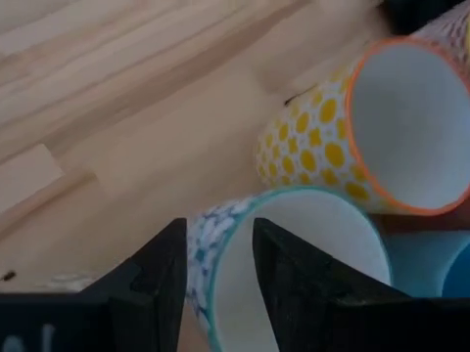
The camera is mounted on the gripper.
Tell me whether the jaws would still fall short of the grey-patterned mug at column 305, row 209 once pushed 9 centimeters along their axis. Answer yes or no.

No.

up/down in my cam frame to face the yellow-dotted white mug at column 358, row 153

Up.

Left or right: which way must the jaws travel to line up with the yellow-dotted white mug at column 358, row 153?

Right.

